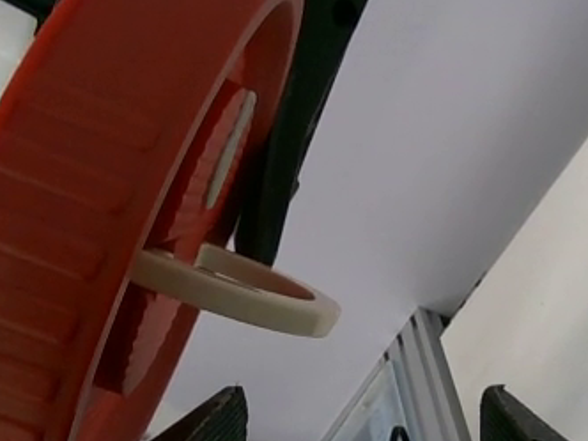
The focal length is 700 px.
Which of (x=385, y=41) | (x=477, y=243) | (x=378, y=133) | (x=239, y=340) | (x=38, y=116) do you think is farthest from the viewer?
(x=239, y=340)

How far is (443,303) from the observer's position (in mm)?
764

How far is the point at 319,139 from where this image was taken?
660 millimetres

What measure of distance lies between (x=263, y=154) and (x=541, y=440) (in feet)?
0.340

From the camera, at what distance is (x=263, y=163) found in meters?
0.180

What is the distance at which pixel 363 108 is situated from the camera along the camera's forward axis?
0.646 m

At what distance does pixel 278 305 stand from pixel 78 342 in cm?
3.5

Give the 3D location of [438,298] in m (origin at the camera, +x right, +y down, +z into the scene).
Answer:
(0.162, 0.087, 0.761)

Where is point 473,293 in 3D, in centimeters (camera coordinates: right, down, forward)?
(17.8, 7.1, 66.9)

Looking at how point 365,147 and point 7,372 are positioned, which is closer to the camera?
point 7,372

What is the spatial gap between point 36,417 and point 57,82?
1.79 inches

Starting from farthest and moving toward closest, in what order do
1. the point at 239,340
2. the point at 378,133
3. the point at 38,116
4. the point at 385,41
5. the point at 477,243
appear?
the point at 239,340 > the point at 477,243 > the point at 378,133 > the point at 385,41 > the point at 38,116

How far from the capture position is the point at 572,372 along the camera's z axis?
0.490 meters

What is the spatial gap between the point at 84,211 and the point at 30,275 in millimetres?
11

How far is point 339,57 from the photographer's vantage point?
20.6 cm

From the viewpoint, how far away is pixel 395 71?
629 millimetres

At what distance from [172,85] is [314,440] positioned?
0.829 m

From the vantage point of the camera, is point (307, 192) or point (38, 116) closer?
point (38, 116)

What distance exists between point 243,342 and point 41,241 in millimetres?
703

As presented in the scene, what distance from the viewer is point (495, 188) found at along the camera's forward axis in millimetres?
690

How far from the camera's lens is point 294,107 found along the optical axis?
0.653ft

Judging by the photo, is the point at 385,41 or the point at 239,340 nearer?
the point at 385,41

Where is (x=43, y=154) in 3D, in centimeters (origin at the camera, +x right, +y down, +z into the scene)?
(-3.1, -0.8, 9.3)
